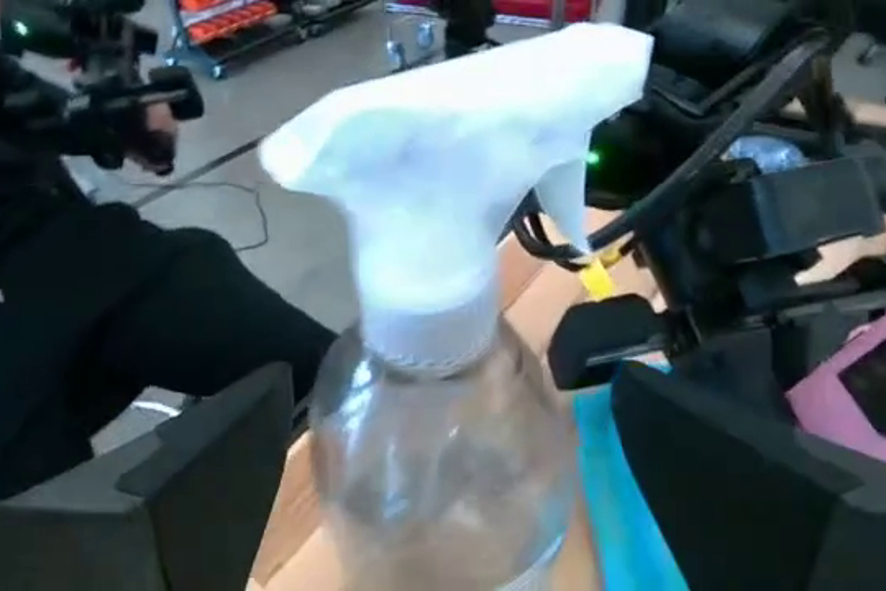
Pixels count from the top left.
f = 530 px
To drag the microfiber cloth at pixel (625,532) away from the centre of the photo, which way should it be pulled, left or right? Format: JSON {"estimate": "right"}
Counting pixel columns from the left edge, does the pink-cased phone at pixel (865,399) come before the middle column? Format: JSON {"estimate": "no"}
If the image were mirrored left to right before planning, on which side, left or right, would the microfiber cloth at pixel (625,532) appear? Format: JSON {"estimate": "left"}
